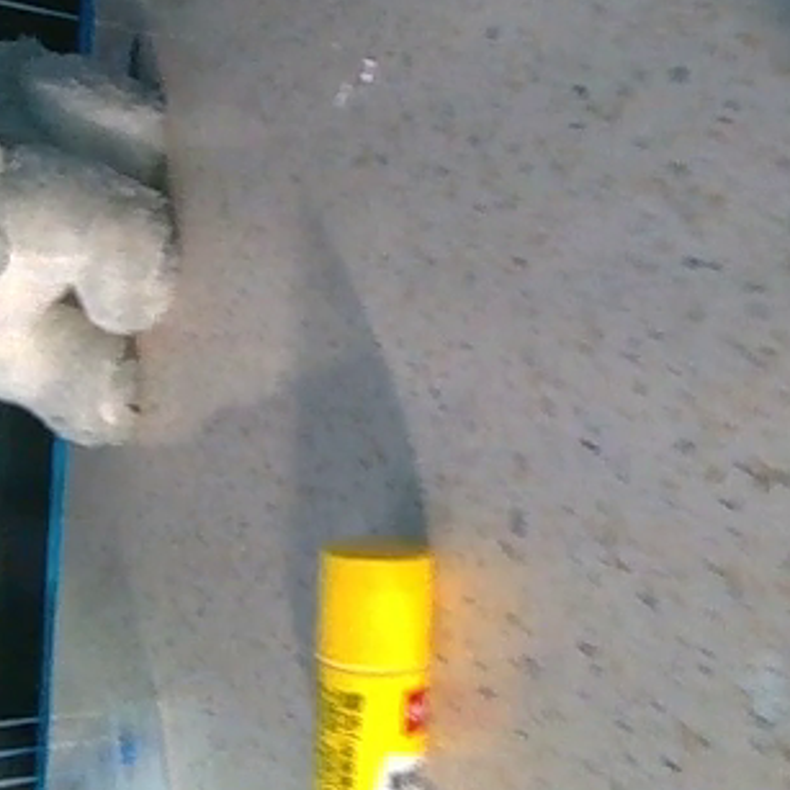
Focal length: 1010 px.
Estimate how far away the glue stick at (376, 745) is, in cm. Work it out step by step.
True size ≈ 2.3 cm
Opposite edges: (318, 743), (423, 748)
Size in the image = √((423 − 318)² + (748 − 743)²) = 105 px
Distance = focal length × true size ÷ size in the image = 1010 × 2.3 ÷ 105 = 22.1 cm
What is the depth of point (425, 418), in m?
0.24
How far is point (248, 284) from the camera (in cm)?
33.6
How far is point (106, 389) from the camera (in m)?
0.43
